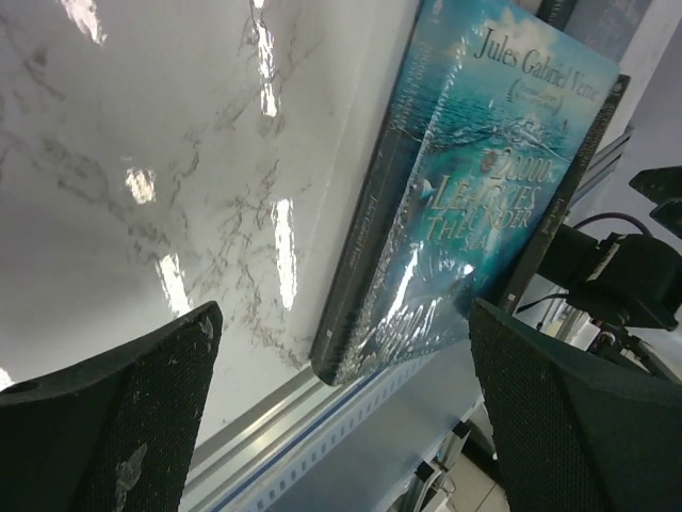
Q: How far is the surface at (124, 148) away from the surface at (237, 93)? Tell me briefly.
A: Roughly 4 cm in a straight line.
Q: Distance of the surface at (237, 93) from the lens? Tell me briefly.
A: Close to 14 cm.
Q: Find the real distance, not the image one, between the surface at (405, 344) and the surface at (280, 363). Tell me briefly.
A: They're about 8 cm apart.
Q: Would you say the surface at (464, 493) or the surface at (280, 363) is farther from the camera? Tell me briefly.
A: The surface at (464, 493) sits farther back.
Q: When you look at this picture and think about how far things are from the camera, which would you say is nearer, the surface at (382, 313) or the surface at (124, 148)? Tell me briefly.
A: The surface at (124, 148) is closer.
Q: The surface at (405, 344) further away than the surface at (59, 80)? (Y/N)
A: Y.
